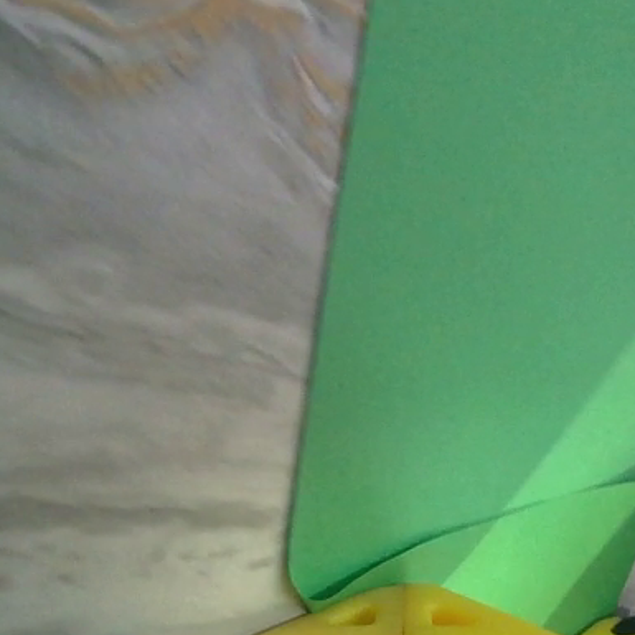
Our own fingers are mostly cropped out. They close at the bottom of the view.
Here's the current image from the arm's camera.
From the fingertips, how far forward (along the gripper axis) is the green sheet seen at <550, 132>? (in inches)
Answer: 1.0 in
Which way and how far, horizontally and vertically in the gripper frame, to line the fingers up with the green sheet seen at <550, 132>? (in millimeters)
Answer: right: 20 mm, then up: 64 mm
